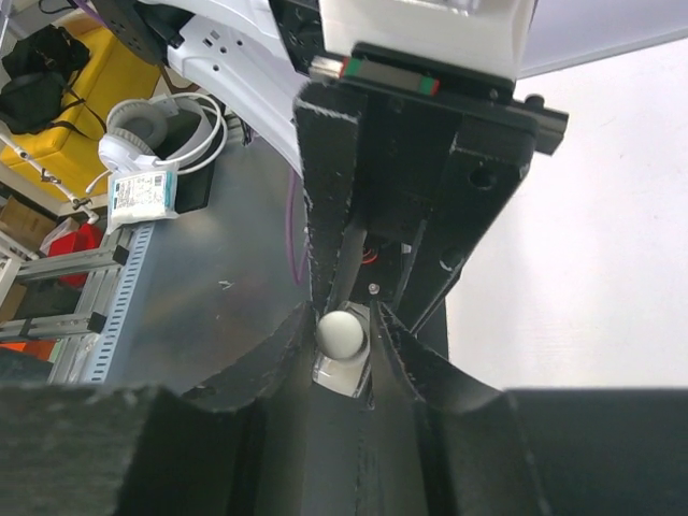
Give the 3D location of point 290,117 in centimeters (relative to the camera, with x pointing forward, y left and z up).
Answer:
(40.3, 5.2, 14.0)

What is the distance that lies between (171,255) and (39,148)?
6.076ft

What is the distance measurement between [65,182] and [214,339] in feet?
6.912

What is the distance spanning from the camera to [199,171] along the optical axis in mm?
732

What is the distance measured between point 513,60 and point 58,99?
2.591 m

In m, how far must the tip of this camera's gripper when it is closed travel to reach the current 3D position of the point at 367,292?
0.369

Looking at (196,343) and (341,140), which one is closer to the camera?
(341,140)

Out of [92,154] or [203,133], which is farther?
[92,154]

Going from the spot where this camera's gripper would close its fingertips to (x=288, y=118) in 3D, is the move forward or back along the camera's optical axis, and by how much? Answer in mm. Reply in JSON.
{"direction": "forward", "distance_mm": 253}

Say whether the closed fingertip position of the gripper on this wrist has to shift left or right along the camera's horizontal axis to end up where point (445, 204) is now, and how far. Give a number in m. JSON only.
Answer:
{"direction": "right", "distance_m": 0.032}

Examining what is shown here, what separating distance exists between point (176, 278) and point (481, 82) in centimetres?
62.5

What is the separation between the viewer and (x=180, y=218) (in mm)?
726

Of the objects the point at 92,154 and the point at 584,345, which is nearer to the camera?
the point at 584,345

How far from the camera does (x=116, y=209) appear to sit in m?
0.711

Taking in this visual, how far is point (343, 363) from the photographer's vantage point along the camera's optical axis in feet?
0.517

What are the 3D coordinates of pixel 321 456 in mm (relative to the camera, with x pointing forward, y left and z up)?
(449, 25, -207)

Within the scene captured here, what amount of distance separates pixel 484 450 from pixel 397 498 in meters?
0.048

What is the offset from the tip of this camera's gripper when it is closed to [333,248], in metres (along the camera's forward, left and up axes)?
(0.003, 0.003, 0.023)

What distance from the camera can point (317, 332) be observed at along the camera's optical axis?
141mm

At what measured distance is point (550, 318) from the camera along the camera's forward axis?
1.436ft

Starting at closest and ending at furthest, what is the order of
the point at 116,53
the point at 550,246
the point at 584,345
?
the point at 584,345, the point at 550,246, the point at 116,53

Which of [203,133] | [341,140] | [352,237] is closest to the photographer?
[341,140]

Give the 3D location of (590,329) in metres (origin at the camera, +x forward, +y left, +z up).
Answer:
(0.419, -0.247, -0.066)

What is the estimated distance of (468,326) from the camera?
18.35 inches

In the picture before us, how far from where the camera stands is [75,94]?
84.14 inches

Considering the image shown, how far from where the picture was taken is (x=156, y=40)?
36.3 cm

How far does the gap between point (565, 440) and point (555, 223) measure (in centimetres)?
51.1
